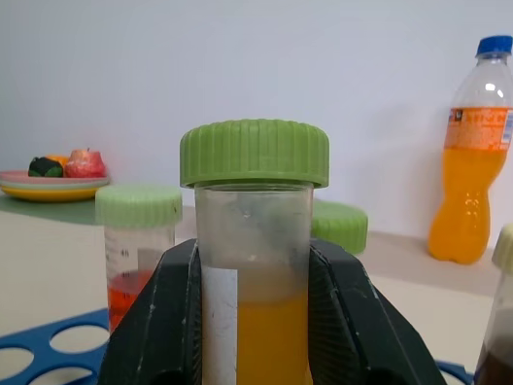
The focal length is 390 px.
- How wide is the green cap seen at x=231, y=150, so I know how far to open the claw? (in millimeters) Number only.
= 12
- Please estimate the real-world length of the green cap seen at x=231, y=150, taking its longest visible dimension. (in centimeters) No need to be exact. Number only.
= 3
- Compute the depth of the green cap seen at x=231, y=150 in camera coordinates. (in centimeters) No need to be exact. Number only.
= 7
